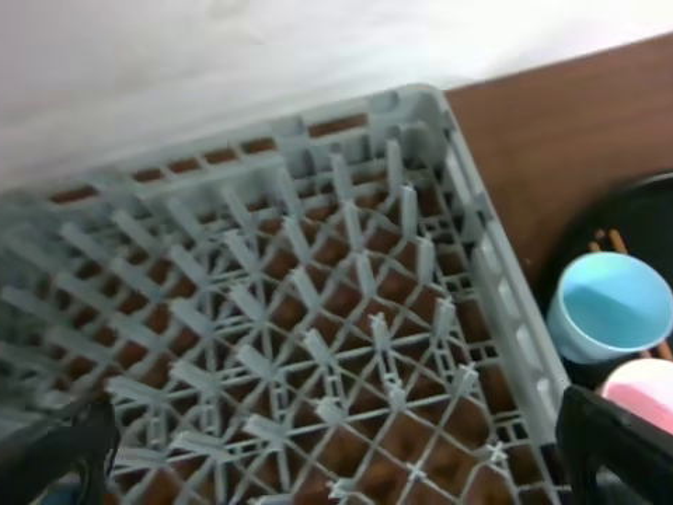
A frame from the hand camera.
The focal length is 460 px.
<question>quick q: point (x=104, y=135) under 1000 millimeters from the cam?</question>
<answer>yes</answer>
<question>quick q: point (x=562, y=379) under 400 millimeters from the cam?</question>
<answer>yes</answer>
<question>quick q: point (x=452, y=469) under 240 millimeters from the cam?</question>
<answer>no</answer>
